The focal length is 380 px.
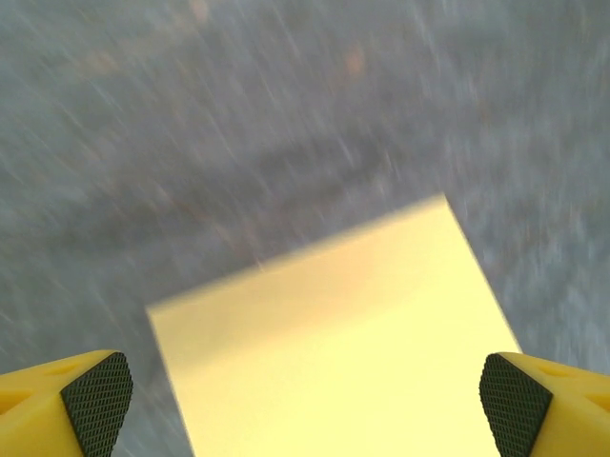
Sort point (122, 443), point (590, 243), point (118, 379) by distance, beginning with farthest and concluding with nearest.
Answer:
point (590, 243)
point (122, 443)
point (118, 379)

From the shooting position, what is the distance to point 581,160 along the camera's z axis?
26.2 cm

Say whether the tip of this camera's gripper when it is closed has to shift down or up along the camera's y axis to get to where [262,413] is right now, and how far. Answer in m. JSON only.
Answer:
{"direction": "down", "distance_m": 0.062}

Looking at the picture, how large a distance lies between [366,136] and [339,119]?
21mm

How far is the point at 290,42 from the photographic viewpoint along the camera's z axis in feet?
0.839

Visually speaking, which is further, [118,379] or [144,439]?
[144,439]

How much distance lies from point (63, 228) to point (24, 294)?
0.128ft

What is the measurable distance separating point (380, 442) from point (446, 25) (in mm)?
285

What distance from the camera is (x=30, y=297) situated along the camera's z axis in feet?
0.642

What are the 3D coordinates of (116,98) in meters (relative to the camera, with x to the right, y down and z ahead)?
(-0.113, -0.081, 0.230)

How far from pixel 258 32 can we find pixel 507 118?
18.4 cm

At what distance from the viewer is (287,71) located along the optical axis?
0.250 metres

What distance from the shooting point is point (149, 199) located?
8.52 inches

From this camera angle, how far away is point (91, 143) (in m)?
0.220

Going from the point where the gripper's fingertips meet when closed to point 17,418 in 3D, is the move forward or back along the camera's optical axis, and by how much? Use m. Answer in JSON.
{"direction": "back", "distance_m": 0.032}

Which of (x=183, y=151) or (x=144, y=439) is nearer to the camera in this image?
(x=144, y=439)

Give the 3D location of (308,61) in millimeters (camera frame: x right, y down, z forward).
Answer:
(5, -114, 254)

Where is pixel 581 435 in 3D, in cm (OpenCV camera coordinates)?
(4.7, 3.4, 6.2)

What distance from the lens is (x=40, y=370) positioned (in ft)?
0.255

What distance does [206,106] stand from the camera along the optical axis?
0.236 meters

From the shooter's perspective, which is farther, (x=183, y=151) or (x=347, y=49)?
(x=347, y=49)

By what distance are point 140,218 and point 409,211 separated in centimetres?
16.1

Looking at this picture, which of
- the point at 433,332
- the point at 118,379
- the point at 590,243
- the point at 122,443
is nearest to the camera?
the point at 118,379

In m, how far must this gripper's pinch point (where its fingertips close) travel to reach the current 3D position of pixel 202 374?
0.123

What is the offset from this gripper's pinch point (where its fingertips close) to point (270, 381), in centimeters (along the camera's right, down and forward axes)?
(-1.7, 4.7, 10.7)

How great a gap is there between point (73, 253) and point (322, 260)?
0.453 feet

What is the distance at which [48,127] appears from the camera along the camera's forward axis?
0.220 metres
